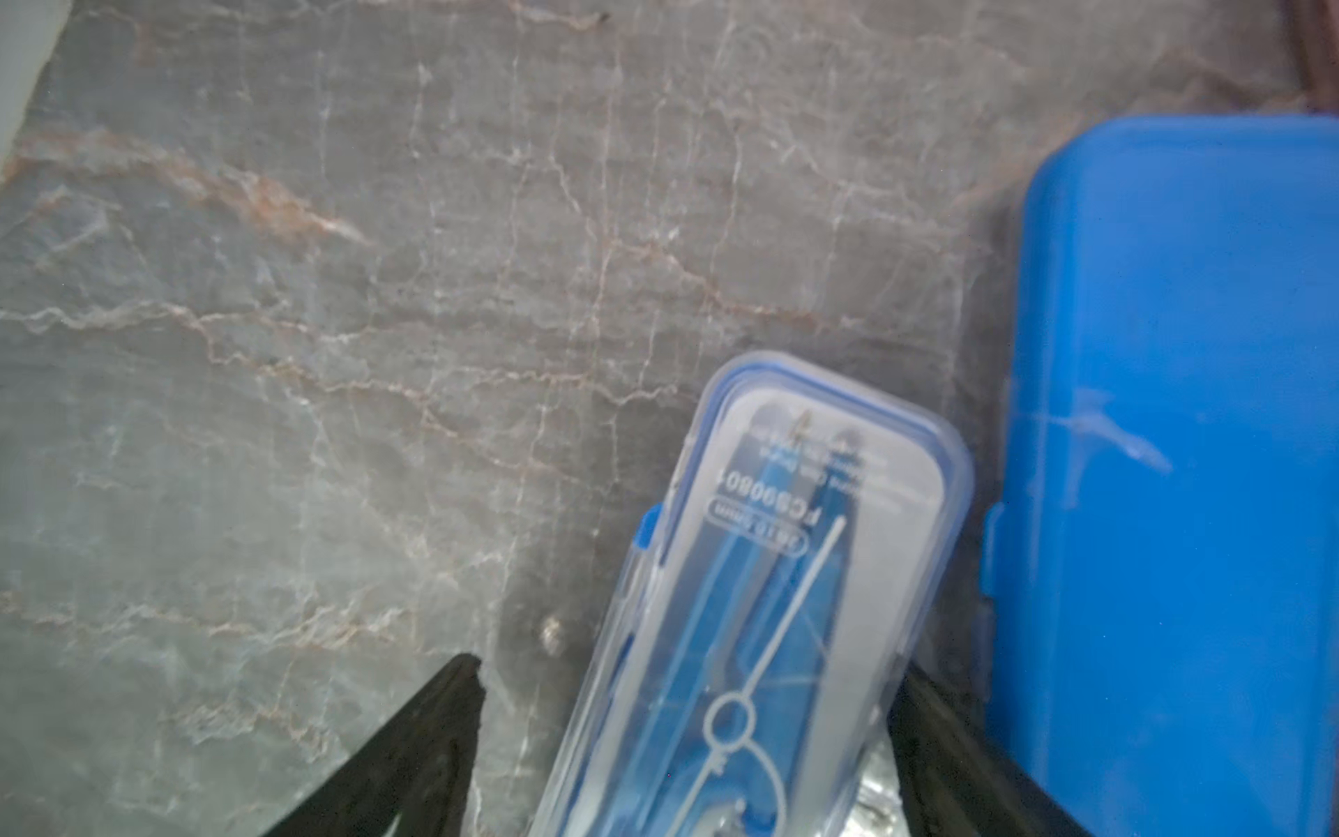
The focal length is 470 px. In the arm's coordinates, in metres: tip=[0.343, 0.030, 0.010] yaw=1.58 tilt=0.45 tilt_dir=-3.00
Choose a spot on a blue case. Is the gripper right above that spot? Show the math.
Blue case: pixel (1160, 582)
Spot straight below the gripper: (681, 678)
Offset right in the image ≈ 0.078 m
Offset up in the image ≈ 0.025 m
Image right, in the arm's axes = (cos(yaw), sin(yaw)) = (cos(1.58), sin(1.58)) = (-0.009, 1.000)
Image up, in the arm's axes = (-sin(yaw), cos(yaw)) = (-1.000, -0.009)
Move = offset right * image right + offset up * image up = 0.078 * (-0.009, 1.000) + 0.025 * (-1.000, -0.009) = (-0.026, 0.078) m
Goal = tip + move = (0.343, 0.030) + (-0.026, 0.078) = (0.317, 0.108) m
Length of the move = sqrt((-0.026)^2 + 0.078^2) = 0.082 m
Lined up (within 0.02 m)? 0.082 >= 0.02, so no
